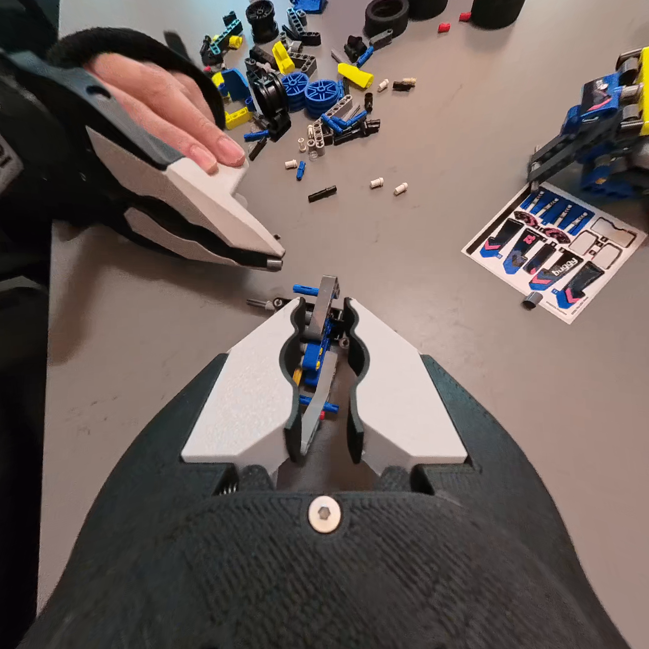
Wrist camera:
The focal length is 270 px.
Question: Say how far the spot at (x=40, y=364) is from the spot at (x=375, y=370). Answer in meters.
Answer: 0.275 meters.

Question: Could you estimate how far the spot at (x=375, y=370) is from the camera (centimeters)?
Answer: 8.6 centimeters.

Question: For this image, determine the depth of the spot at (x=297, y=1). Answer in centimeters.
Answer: 30.6 centimeters.

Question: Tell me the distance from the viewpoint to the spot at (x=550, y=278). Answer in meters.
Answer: 0.178 meters.

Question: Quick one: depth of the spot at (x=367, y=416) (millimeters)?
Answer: 72 millimeters.

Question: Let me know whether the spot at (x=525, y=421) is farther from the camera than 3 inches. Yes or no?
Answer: Yes.

